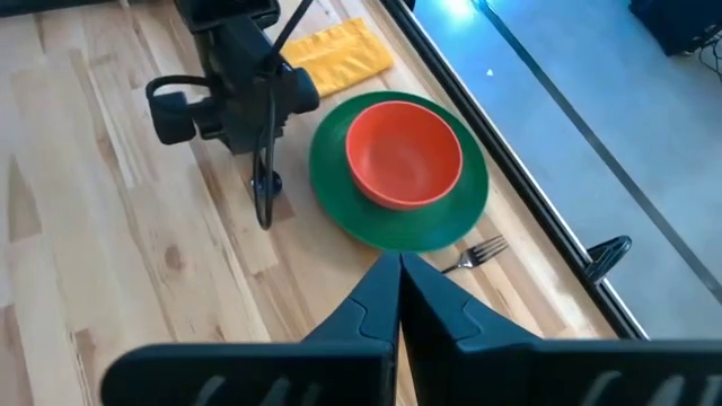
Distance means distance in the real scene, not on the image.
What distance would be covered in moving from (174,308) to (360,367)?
0.47 meters

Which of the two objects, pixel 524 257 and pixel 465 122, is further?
pixel 465 122

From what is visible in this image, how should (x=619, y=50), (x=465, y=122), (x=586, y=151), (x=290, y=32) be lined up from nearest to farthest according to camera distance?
(x=290, y=32), (x=465, y=122), (x=586, y=151), (x=619, y=50)

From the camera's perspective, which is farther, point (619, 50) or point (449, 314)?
point (619, 50)

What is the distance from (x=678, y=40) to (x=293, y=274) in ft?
10.14

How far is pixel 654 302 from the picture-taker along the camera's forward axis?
1663 mm

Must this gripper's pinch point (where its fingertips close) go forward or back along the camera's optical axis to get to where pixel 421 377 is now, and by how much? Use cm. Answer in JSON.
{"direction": "back", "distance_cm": 2.8}

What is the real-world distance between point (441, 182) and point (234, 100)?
0.920 ft

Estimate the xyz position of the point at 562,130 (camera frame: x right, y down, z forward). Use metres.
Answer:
(1.082, -0.414, 2.020)

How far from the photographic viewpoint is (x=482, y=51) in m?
2.18

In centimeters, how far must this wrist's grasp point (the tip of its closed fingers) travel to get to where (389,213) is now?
40.7

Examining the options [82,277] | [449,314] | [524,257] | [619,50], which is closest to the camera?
[449,314]

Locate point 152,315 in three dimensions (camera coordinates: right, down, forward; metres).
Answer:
(-0.249, 0.128, 0.422)

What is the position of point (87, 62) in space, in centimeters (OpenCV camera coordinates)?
(-42.3, -21.5, 54.7)

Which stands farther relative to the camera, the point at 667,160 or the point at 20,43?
the point at 667,160

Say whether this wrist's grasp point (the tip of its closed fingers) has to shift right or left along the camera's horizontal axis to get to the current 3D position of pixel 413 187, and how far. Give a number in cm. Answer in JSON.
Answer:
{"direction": "right", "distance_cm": 5.6}

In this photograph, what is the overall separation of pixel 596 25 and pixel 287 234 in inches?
112.71

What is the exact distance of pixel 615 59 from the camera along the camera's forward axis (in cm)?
234.2

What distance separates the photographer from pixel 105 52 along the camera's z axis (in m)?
0.56

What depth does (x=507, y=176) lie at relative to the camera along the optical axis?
1.940 ft

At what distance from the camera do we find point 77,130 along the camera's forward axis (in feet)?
1.64

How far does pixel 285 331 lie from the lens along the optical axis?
44.2 cm

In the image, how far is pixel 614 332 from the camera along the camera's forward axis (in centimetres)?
51.4

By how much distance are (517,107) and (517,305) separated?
1.79m

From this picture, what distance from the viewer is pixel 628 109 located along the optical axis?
217.0cm

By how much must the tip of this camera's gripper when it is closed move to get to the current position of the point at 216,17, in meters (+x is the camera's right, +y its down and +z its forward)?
(-0.150, -0.192, 0.227)

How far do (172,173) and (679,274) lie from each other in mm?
2212
